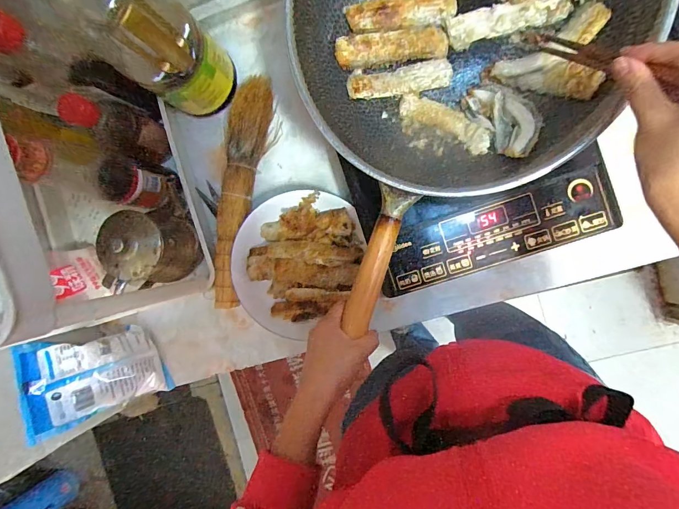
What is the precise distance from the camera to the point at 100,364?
0.50 meters

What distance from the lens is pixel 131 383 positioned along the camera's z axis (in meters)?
0.51

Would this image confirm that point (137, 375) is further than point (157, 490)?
No

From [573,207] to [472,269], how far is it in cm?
13.1

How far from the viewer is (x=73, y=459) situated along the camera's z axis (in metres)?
1.40

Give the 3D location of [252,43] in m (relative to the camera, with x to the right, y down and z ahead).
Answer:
(-0.121, -0.292, 0.514)

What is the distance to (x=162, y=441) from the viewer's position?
5.335 feet

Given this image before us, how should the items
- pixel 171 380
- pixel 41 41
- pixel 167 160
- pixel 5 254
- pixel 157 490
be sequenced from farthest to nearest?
pixel 157 490 > pixel 171 380 > pixel 167 160 > pixel 41 41 > pixel 5 254

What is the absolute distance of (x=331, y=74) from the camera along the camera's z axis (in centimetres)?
41.0

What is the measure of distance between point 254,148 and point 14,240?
283mm

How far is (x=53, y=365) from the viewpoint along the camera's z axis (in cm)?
46.3

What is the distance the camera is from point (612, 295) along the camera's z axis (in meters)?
1.09

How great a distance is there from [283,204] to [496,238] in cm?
27.0

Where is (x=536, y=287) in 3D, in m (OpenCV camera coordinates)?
(0.256, 0.043, 0.476)

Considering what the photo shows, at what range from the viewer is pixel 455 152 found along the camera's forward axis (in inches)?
16.35

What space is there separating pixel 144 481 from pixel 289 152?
5.530 feet

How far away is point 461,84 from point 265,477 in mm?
440

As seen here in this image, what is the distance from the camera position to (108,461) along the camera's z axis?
4.866 feet

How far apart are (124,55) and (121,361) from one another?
379 millimetres

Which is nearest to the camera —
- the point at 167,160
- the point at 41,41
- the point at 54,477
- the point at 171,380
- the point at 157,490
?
the point at 41,41

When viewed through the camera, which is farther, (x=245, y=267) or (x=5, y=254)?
(x=245, y=267)

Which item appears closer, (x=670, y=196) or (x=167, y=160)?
(x=670, y=196)

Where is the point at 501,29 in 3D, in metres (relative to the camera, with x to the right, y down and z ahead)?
(0.169, -0.235, 0.384)
